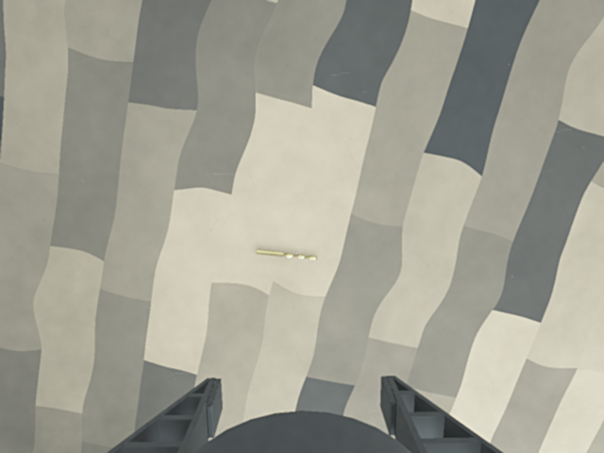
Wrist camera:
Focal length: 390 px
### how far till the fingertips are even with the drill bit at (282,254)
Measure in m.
0.170 m

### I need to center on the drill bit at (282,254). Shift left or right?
left

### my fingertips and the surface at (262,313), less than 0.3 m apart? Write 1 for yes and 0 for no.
1

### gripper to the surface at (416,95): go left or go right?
right

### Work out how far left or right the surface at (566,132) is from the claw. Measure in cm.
21.5 cm right

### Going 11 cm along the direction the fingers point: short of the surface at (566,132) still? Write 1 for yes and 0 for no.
1

